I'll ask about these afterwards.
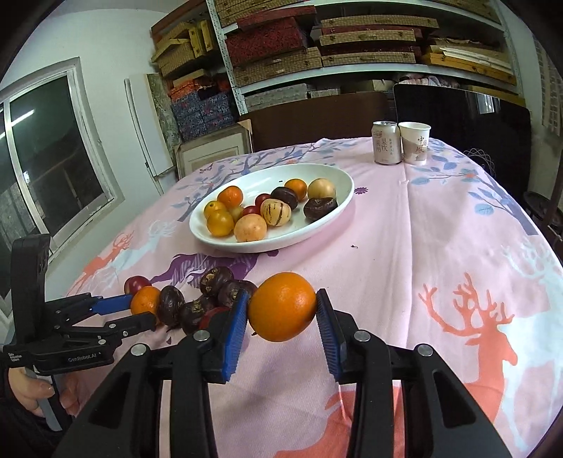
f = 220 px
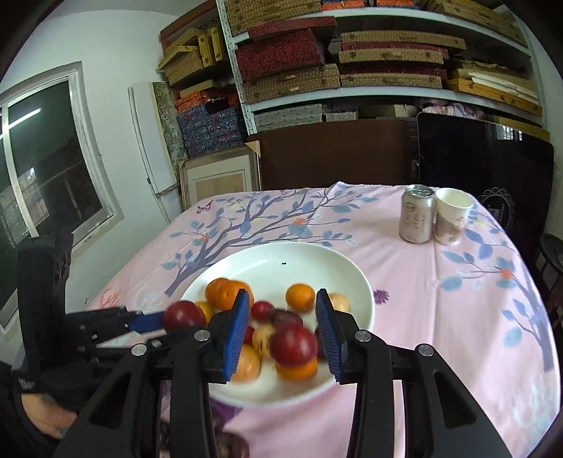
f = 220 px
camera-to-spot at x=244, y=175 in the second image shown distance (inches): 47.7
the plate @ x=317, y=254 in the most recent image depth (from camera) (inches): 12.8
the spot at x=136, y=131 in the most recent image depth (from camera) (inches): 41.3
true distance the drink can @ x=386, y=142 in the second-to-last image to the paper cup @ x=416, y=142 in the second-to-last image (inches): 2.6
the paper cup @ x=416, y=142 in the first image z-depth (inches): 13.5
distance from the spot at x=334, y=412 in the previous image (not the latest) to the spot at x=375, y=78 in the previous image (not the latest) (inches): 55.6
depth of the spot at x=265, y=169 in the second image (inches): 47.1
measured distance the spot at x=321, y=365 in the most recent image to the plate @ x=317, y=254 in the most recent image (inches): 6.7
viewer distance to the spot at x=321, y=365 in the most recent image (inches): 7.6
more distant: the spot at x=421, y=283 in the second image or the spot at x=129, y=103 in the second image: spot at x=129, y=103 in the second image
